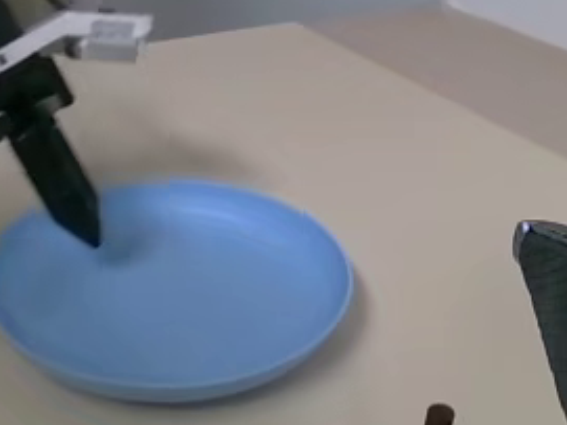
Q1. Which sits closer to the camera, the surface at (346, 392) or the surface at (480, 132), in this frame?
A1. the surface at (346, 392)

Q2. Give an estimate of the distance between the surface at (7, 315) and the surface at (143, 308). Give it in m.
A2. 0.067 m

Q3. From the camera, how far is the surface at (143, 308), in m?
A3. 0.408 m

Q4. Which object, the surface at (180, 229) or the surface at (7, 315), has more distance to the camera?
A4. the surface at (180, 229)

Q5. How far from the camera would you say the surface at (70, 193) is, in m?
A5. 0.420 m

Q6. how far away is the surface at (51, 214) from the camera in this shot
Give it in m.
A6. 0.424 m

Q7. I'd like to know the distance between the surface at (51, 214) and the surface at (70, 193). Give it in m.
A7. 0.016 m

